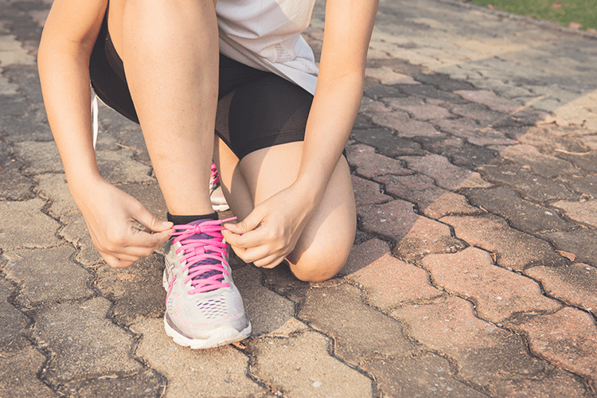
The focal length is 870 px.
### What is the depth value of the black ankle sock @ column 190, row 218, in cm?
Estimated at 101.6 cm.

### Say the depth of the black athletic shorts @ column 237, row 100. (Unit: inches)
Its depth is about 46.8 in.

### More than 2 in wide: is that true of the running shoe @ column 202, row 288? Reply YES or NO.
YES.

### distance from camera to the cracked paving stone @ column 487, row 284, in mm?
Somewhere near 1123 mm.

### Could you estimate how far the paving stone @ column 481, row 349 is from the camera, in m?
Its depth is about 1.001 m.

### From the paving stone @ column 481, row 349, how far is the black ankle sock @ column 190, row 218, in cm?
About 37.0 cm apart.

